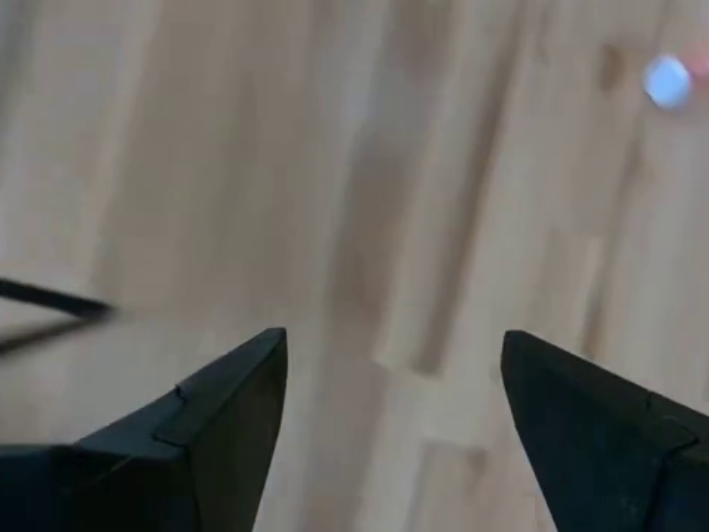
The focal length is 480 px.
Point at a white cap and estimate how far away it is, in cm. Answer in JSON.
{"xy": [668, 79], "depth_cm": 30.2}
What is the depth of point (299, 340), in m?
0.296
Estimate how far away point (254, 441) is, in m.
0.082
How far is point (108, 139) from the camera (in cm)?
27.7
